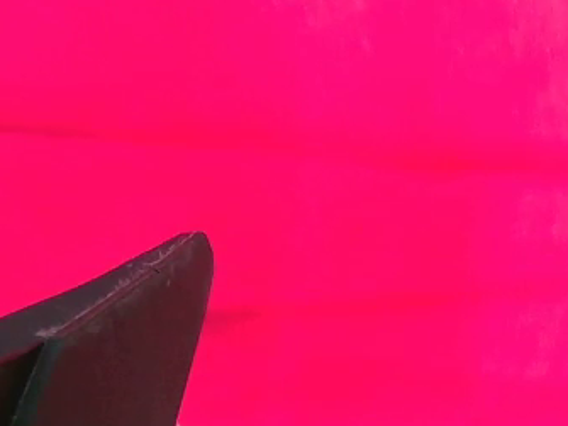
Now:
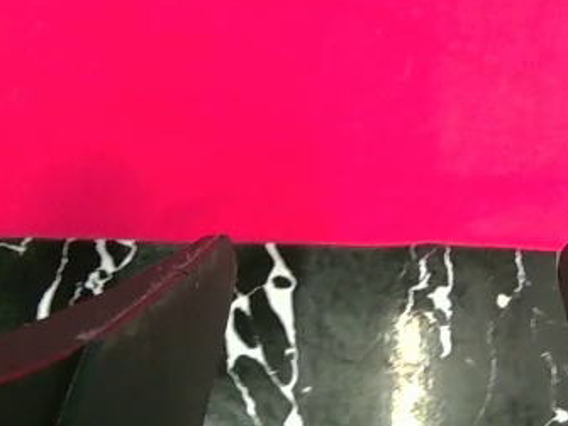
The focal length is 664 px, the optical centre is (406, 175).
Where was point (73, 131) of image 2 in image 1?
hidden
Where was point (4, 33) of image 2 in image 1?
[88, 213]
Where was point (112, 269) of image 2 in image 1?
out of view
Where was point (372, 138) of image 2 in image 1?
[455, 331]
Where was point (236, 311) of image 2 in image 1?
out of view
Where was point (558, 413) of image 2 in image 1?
out of view
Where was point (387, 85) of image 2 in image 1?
[482, 270]
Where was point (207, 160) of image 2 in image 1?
[266, 348]
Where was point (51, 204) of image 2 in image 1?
hidden
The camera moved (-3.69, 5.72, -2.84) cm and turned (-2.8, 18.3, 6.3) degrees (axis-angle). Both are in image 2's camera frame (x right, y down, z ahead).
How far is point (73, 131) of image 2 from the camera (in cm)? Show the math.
Same point in image 1: hidden, so can't triangulate
Estimated depth ~ 19.4 cm
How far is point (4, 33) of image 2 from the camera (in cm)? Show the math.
Same point in image 1: (88, 213)
Lens distortion: small
Without the rotation = (88, 213) rotated by (2.8, -18.3, -6.3) degrees = (-224, 242)
Shift in x = -224 - 4 = -228 px
Pixels from centre = -224 - 406 = -630 px
Depth = (focal length * move right - pixels from centre * move ahead) / shift = (664 * (-3.69) - (-630) * (-2.84)) / (-228) = (-2450.16 - 1789.2) / (-228) = -4239.36 / (-228) = 18.6 cm
